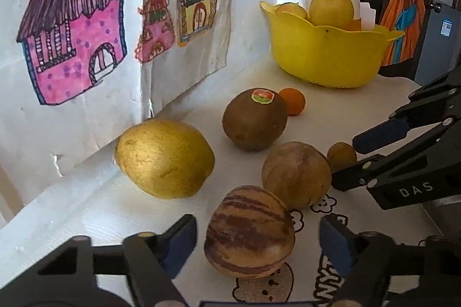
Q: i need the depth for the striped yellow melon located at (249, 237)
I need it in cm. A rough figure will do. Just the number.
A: 13
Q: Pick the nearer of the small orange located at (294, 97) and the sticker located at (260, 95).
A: sticker
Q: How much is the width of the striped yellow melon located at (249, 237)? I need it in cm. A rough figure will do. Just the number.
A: 4
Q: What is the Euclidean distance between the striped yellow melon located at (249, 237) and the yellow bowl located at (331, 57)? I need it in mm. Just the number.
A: 298
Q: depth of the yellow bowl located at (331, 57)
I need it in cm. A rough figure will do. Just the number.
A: 37
